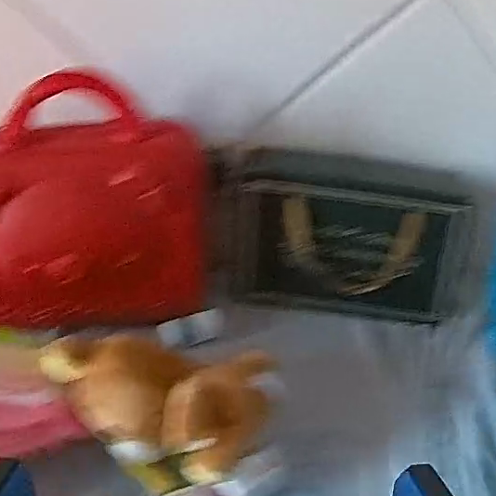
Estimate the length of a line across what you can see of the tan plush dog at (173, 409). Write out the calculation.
Physical size ≈ 16.3 cm
Edges: (68, 395), (265, 422)
Apparent size = √((265 − 68)² + (422 − 395)²) = 199 px
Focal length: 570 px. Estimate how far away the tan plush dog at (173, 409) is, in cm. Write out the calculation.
Distance = focal length × physical size / apparent size = 570 × 16.3 / 199 = 46.7 cm
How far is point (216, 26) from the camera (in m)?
0.66
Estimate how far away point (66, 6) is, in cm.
64.8
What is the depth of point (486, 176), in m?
0.74
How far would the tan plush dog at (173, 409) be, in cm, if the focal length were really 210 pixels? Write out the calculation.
Distance = focal length × physical size / apparent size = 210 × 16.3 / 199 = 17.2 cm
